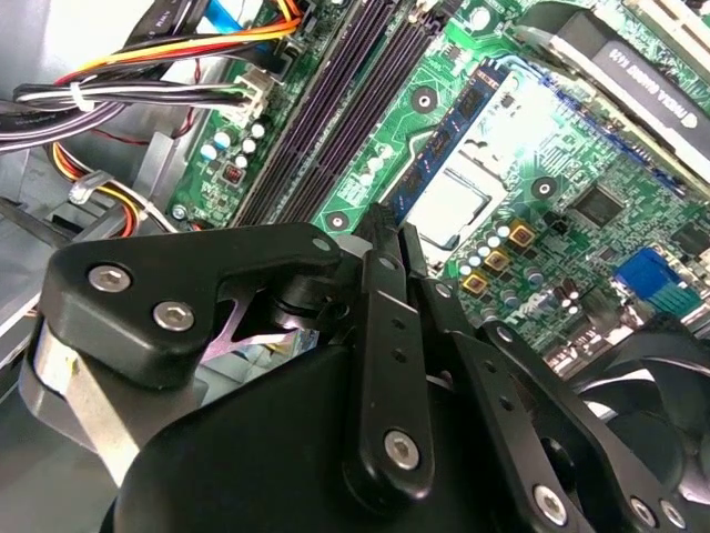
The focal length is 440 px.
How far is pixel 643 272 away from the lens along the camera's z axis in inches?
8.87

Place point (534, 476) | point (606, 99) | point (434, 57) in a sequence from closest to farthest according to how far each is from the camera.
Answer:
1. point (534, 476)
2. point (606, 99)
3. point (434, 57)

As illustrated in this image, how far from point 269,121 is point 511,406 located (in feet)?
0.540

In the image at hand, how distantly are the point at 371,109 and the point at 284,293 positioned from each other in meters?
0.119

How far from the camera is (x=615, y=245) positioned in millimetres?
233

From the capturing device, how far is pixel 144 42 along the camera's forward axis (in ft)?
0.477

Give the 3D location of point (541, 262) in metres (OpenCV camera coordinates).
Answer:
(0.104, 0.000, 0.241)

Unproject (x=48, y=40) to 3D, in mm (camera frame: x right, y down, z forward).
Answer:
(-148, -108, 211)

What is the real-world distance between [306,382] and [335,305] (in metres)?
0.039

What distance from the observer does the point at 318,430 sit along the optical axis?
0.070m

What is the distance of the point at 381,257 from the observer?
127 mm

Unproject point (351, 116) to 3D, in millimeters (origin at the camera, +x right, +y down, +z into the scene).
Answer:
(-1, -67, 201)

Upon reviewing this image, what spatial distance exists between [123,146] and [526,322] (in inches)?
9.80

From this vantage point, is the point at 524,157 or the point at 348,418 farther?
the point at 524,157

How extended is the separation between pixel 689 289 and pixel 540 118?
115 millimetres

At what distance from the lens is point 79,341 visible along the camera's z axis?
0.071m

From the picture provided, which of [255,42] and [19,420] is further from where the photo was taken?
[19,420]

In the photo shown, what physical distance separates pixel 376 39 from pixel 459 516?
177 mm

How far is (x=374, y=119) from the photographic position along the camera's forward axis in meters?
0.201

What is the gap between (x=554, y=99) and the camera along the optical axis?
0.641 feet

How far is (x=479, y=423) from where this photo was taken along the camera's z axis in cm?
8.1

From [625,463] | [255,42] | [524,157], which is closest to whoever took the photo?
[625,463]
